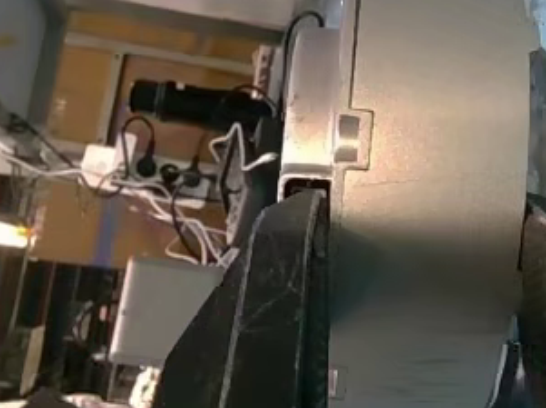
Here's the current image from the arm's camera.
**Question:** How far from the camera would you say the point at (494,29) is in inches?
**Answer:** ~3.7 in.

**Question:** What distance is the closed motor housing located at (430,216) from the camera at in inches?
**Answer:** ~3.5 in.

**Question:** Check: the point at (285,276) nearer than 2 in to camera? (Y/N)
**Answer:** N.

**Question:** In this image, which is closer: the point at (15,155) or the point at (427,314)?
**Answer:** The point at (427,314).

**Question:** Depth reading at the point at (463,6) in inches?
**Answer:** ~3.8 in.

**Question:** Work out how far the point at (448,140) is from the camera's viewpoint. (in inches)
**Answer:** ~3.5 in.

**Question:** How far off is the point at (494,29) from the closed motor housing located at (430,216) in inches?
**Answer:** ~1.1 in.

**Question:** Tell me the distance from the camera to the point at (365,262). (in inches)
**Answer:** ~3.6 in.

